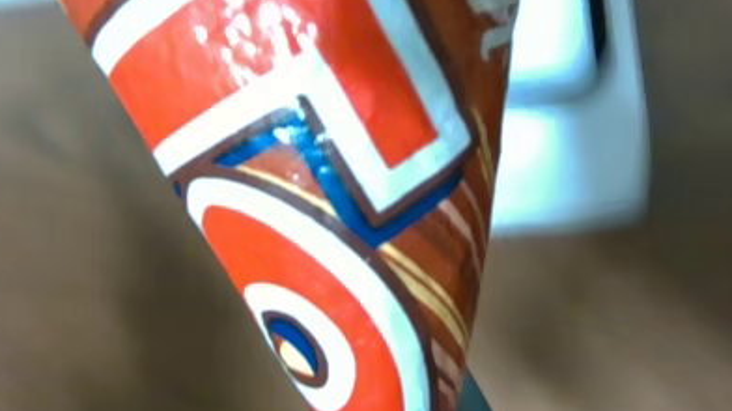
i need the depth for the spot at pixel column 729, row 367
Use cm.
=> 21.4
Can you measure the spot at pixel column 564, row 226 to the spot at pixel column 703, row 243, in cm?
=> 5.2
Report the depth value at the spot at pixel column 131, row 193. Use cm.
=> 33.2
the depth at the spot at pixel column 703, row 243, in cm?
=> 23.0
